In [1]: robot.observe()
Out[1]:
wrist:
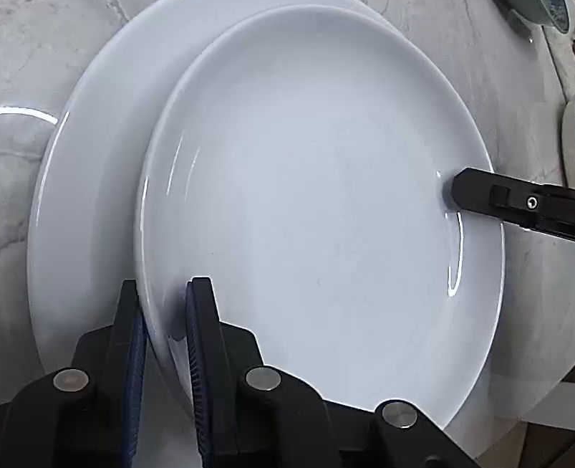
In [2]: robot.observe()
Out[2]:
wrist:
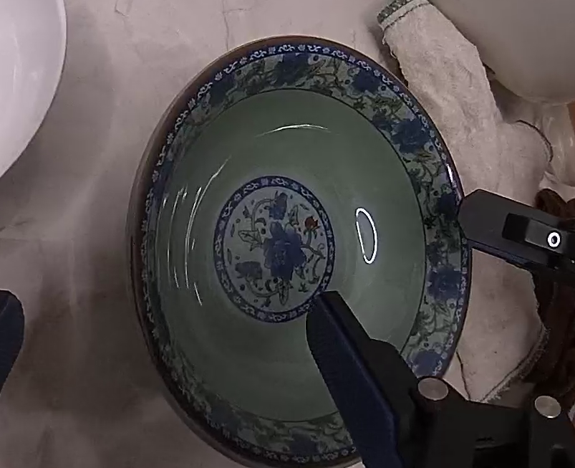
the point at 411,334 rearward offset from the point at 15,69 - 6 centimetres
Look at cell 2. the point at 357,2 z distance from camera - 24 centimetres
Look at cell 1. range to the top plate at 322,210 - 17 centimetres
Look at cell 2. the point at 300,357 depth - 17 centimetres
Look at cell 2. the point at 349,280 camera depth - 19 centimetres
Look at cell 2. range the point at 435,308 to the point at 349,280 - 4 centimetres
